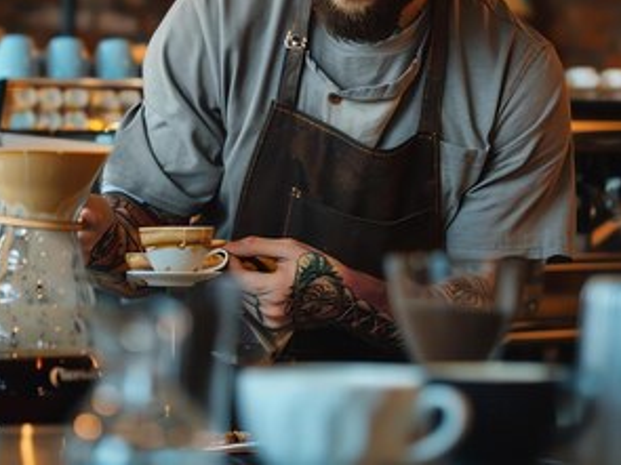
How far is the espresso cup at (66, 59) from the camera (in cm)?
414.5
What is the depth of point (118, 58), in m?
4.172
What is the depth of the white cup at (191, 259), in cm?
181.2
